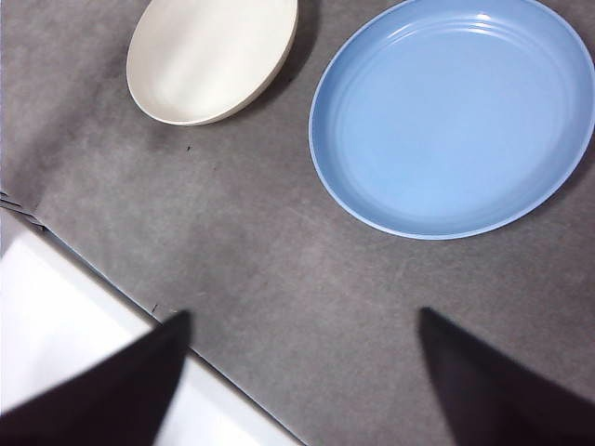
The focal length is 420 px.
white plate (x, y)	<213, 56>
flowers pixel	Not in the image.
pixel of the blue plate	<454, 116>
